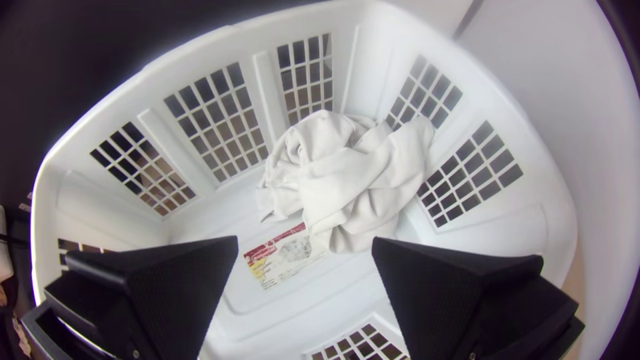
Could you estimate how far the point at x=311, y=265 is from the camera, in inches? 13.8 inches
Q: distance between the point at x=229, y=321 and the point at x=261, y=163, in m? 0.273 metres
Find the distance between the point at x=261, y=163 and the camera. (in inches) 14.9 inches
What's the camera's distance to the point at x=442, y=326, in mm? 52 millimetres
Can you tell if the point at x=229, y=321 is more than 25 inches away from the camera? no
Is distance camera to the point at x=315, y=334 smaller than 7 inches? no
